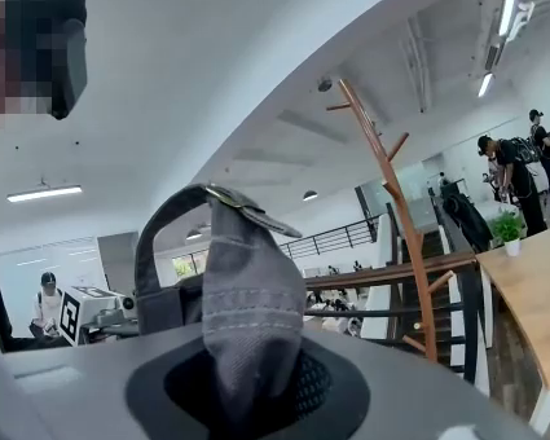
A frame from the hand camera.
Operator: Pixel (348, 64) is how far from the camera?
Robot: 210 cm.
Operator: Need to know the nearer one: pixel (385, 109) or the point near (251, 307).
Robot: The point near (251, 307).
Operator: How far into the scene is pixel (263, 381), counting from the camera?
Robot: 7 cm.
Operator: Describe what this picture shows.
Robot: A grey fabric item with a strap stands in a dark opening up close, with a wooden coat stand, a staircase, a potted plant on a table and several people in a large room behind it.
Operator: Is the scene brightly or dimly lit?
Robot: Brightly
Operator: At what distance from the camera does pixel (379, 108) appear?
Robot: 306 cm.
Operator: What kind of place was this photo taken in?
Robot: A large indoor workspace
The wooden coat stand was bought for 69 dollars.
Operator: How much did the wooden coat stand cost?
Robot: The wooden coat stand cost 69 dollars.
